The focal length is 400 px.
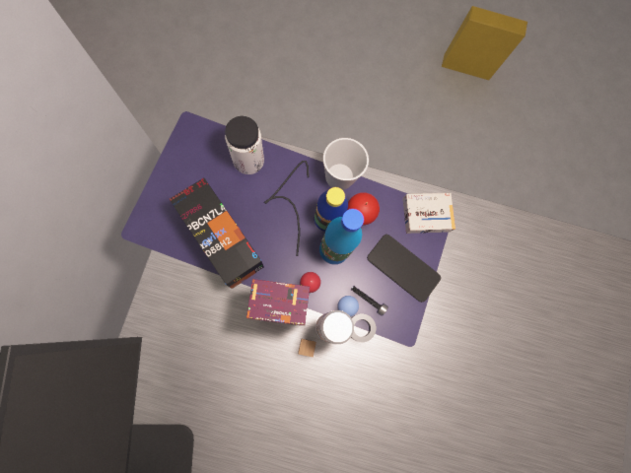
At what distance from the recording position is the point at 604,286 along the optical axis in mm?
815

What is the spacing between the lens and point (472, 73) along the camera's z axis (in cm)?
195.8

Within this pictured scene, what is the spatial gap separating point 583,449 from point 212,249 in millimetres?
773

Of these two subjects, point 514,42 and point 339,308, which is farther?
point 514,42

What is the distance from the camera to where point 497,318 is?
78.5cm

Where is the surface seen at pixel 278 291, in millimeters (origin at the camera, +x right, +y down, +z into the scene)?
(-57, 84, 615)

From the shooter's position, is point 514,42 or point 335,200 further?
point 514,42

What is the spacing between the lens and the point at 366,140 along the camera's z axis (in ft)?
6.11

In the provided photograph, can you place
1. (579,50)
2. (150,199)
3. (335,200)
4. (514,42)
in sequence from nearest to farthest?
(335,200), (150,199), (514,42), (579,50)

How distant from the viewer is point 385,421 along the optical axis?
72.9 cm

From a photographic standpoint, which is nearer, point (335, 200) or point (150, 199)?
point (335, 200)

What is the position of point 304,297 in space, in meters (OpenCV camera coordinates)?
(-0.017, 0.093, 0.615)

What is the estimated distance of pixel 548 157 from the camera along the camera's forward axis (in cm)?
190.7

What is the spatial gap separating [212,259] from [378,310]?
1.056 ft

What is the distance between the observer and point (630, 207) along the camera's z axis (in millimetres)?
1878

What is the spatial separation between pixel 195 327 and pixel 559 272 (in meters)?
0.73

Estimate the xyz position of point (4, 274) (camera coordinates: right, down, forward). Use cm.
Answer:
(-52.6, 6.4, 67.6)

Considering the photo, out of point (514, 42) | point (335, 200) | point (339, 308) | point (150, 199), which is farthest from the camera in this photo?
point (514, 42)

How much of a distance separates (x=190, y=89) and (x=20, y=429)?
5.757 feet

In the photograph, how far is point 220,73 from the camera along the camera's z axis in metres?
1.89

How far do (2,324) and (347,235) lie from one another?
62.9 centimetres

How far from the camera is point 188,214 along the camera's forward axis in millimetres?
709

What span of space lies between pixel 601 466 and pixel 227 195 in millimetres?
871
